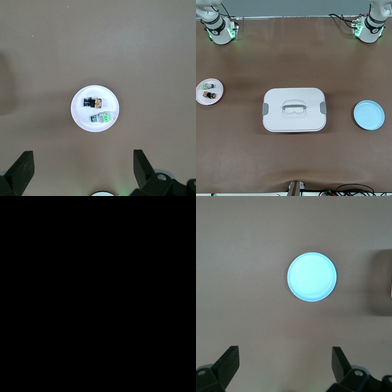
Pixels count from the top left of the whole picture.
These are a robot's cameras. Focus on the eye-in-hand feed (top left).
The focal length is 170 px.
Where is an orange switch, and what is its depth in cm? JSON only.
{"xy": [93, 102], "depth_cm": 64.4}
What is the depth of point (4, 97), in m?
0.668
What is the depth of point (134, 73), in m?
0.638
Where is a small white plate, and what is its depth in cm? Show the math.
Pixel: (80, 114)
Edge pixels: (70, 108), (119, 108)
Apparent size = 119 - 70 = 49 px
True size ≈ 18.7 cm
Distance from the camera = focal length × true size / apparent size = 170 × 18.7 / 49 = 64.9 cm
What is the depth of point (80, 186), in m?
0.726
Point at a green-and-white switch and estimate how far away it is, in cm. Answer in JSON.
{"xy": [102, 117], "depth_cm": 64.6}
